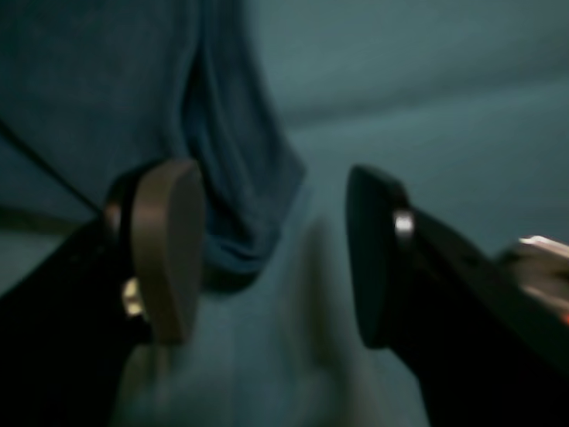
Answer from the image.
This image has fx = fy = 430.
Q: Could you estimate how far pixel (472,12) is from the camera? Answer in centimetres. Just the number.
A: 13.6
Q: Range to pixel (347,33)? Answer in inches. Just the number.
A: 5.8
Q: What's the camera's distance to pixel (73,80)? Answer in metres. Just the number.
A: 0.186
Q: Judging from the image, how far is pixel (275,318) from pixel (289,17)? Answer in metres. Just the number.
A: 0.109
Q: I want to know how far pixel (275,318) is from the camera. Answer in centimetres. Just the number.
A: 15.4
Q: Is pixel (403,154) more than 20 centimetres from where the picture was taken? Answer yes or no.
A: No.
